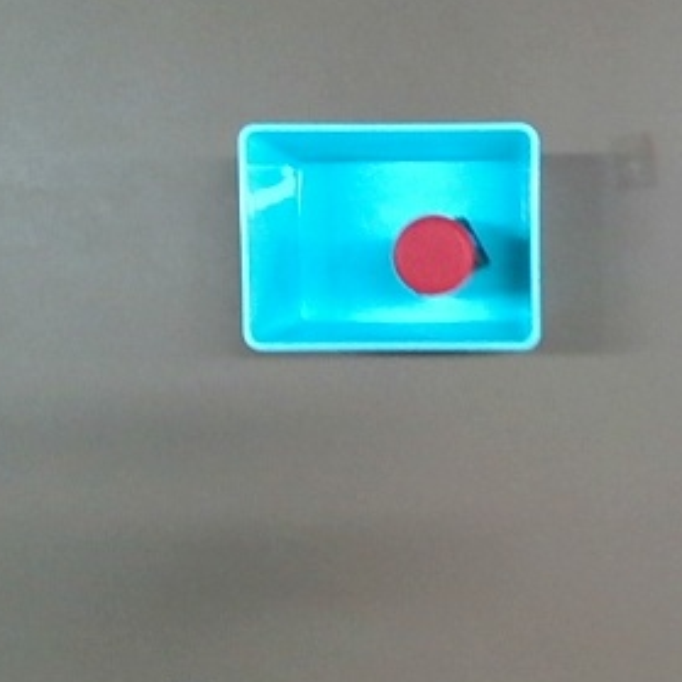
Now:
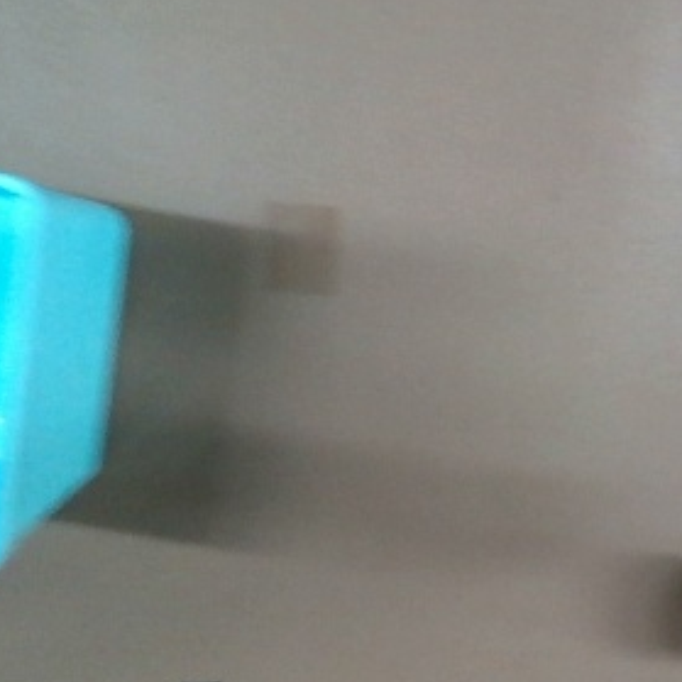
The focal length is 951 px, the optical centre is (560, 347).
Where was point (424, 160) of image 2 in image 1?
out of view
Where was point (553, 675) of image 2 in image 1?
out of view
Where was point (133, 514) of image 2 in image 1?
[558, 342]
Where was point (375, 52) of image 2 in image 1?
[659, 38]
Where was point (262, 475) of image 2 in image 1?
[633, 303]
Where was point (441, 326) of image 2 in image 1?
out of view
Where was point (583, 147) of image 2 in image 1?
out of view
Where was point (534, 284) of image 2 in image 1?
out of view
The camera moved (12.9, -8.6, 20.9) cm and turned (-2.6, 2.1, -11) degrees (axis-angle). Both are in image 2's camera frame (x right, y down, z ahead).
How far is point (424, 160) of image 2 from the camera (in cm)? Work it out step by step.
In image 1: out of view, so can't triangulate
Estimated depth ~ 31.1 cm
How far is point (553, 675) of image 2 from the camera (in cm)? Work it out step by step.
In image 1: out of view, so can't triangulate
Estimated depth ~ 33.4 cm
